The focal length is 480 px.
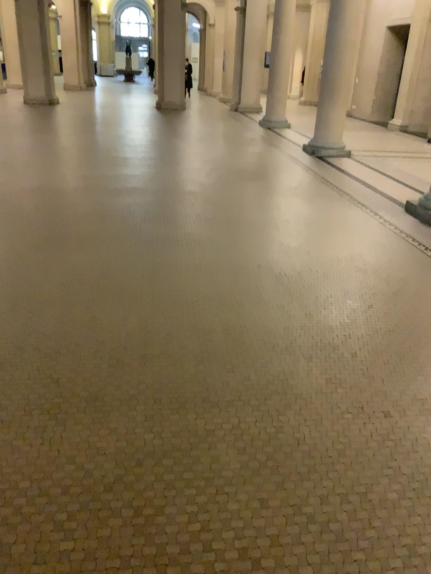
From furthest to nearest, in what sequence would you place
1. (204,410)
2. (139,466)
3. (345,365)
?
(345,365) → (204,410) → (139,466)

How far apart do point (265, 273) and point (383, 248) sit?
1390 mm

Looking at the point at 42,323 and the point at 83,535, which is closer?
the point at 83,535

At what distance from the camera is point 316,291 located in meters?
3.60

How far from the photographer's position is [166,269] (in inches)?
152

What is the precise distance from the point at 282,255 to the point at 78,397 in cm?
244

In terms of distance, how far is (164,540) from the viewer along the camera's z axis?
5.40ft

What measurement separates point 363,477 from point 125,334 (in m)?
1.57

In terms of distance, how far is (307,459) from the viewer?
6.64 feet

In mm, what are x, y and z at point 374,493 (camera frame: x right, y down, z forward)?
(633, 840, 1880)

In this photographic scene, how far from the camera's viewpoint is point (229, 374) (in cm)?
257

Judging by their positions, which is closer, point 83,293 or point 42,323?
point 42,323

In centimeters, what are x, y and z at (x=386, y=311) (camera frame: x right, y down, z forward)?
(120, 22, 333)

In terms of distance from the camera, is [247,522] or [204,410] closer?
[247,522]

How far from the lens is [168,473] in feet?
6.31

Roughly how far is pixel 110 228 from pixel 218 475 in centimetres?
320

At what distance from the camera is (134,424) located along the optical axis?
2.18m

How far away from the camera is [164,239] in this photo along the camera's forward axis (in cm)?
447

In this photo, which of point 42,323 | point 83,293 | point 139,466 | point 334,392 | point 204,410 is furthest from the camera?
point 83,293

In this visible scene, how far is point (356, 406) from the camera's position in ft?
7.79

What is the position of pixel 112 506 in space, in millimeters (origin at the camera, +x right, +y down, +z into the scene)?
(-380, 839, 1767)

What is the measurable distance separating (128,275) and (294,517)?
236 cm

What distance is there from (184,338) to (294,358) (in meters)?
0.67
